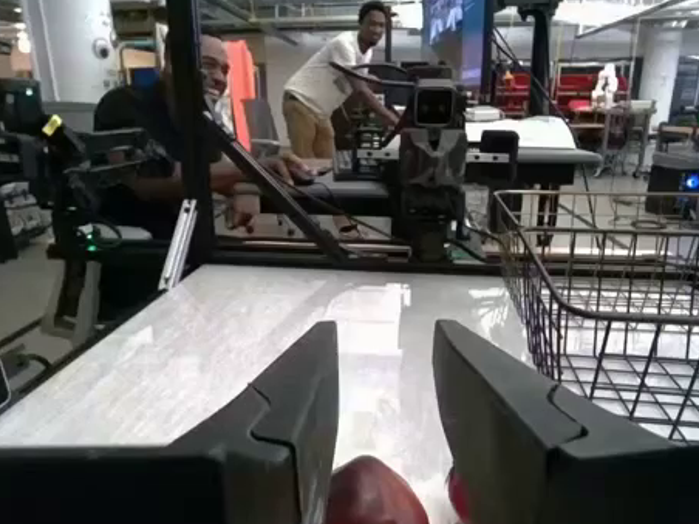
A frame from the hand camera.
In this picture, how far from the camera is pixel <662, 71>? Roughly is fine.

5.0 m.

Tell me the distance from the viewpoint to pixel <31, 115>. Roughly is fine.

It's 0.7 m away.

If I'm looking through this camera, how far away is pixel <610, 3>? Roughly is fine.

It's roughly 5.0 m from the lens.

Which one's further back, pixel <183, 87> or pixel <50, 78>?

It's pixel <50, 78>.

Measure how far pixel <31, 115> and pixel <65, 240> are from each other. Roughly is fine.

They're about 0.2 m apart.

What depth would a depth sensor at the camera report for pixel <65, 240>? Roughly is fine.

Its depth is about 0.8 m.

